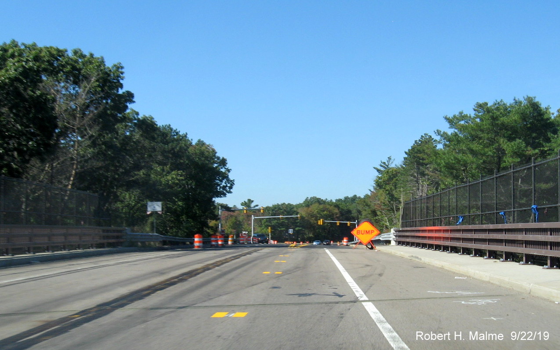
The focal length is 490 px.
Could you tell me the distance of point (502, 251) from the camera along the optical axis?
1557 centimetres

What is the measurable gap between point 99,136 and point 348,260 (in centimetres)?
2422

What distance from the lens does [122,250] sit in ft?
82.8

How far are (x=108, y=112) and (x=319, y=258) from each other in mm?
22284

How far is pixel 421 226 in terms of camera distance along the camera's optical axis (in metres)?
28.3

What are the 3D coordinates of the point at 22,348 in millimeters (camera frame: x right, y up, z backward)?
(-3113, -2106, -5926)

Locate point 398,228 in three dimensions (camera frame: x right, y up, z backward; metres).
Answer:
(8.21, -3.72, -33.91)

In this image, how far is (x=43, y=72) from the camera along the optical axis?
30.7 metres

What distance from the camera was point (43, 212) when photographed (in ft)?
65.3

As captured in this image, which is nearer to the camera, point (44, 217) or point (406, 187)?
point (44, 217)

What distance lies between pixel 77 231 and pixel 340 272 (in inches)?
521

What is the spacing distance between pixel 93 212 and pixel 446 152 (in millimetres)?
30551

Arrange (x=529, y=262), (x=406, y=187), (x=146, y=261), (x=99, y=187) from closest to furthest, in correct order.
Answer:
(x=529, y=262) < (x=146, y=261) < (x=99, y=187) < (x=406, y=187)

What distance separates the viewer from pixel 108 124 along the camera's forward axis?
35.8 meters

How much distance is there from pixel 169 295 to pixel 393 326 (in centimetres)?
468

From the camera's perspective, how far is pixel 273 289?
10617 millimetres

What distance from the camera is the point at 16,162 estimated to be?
2366cm

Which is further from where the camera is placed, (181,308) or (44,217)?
(44,217)

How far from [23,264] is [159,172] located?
103ft

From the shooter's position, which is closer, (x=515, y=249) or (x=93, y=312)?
(x=93, y=312)

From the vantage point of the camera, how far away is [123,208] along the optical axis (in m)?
42.8

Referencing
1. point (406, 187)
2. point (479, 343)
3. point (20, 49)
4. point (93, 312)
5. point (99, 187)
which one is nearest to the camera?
point (479, 343)

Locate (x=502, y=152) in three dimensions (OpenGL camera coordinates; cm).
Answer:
(1796, 183, -3959)
